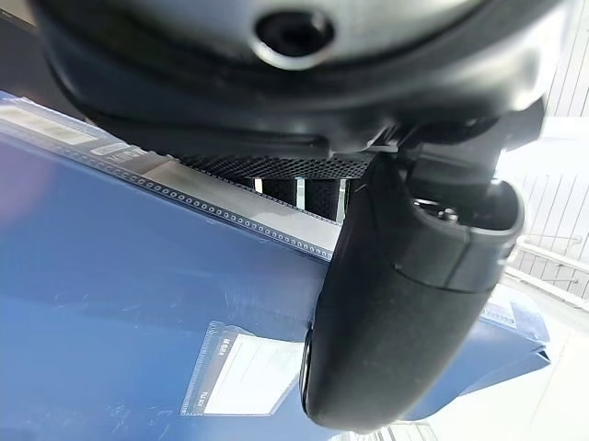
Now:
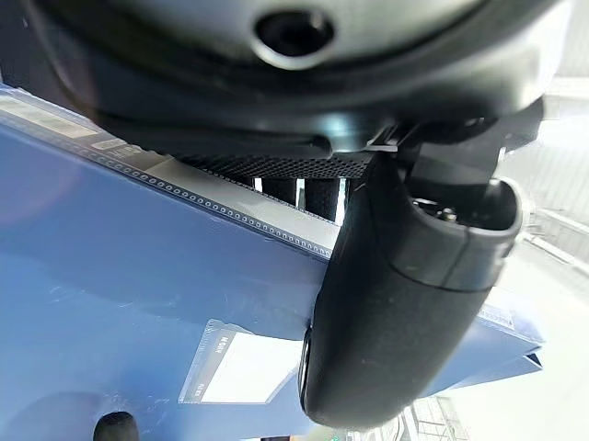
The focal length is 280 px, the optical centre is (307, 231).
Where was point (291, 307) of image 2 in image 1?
moved
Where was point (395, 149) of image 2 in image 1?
on the gripper
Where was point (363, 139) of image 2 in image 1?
on the gripper
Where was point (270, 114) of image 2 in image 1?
on the gripper
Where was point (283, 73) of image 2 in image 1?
on the gripper
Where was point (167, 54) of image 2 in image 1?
on the gripper
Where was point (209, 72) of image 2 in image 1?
on the gripper
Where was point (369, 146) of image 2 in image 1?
on the gripper
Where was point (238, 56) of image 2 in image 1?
on the gripper
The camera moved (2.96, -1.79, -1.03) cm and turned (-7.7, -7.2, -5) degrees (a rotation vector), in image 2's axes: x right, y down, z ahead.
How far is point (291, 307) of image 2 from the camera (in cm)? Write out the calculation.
Same point in image 1: it moved, so can't triangulate
Depth ≈ 10.3 cm
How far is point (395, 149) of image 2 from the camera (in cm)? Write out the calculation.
Same point in image 1: it moves with the camera, so can't triangulate
Depth ≈ 6.2 cm
